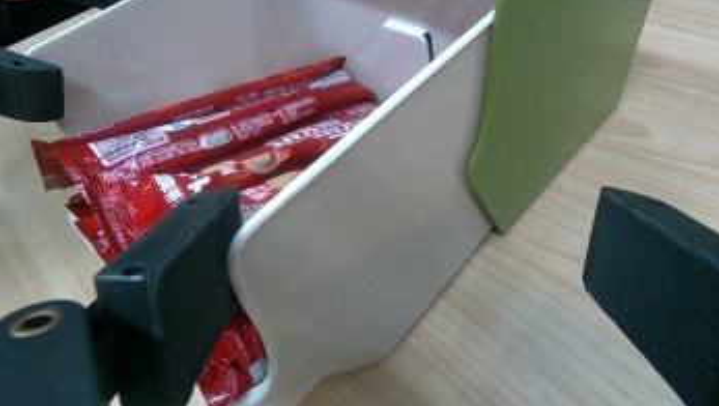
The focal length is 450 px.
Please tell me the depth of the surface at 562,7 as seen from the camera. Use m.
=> 0.140 m
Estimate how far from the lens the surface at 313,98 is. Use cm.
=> 20.8 cm
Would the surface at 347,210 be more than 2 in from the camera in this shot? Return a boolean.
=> true
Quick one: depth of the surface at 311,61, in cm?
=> 23.6 cm
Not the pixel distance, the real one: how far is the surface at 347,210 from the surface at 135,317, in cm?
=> 4.7 cm
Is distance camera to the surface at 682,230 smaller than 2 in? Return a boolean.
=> false
